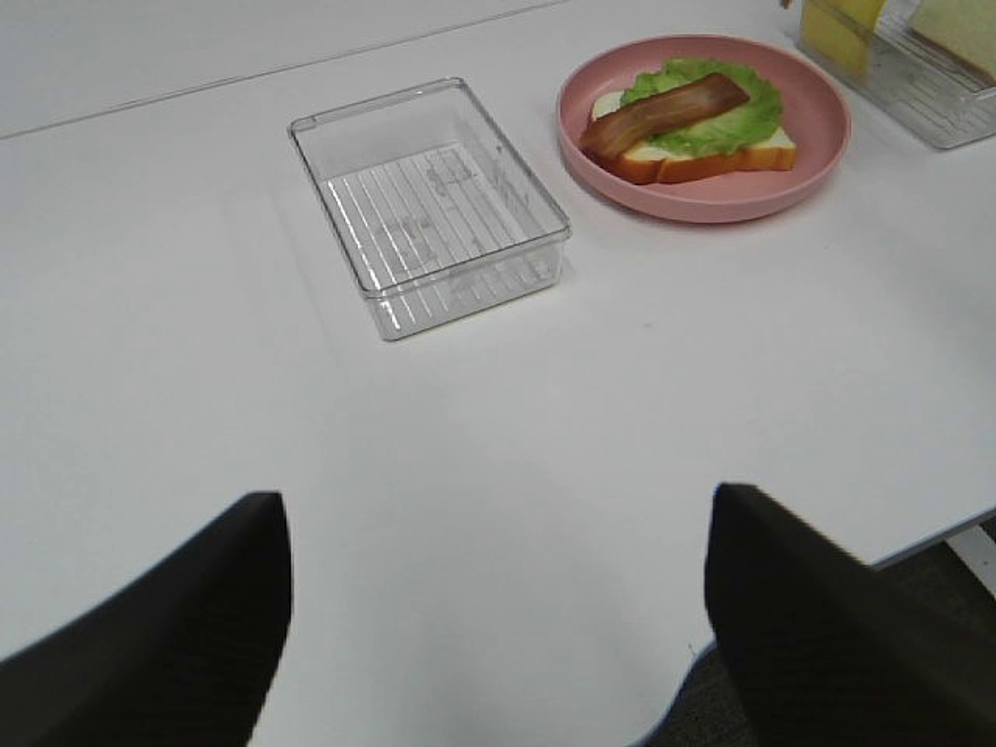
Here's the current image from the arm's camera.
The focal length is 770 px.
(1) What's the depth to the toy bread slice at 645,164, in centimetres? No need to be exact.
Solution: About 54 cm.
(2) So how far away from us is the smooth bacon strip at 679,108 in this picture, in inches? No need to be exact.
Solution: Roughly 22 in from the viewpoint.
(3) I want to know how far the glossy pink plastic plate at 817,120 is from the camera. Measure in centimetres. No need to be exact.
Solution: 57 cm or so.
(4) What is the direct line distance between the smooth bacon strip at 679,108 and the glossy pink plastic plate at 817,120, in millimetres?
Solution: The distance is about 106 mm.
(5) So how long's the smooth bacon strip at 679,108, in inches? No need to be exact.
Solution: I'd put the smooth bacon strip at 679,108 at 5 in.
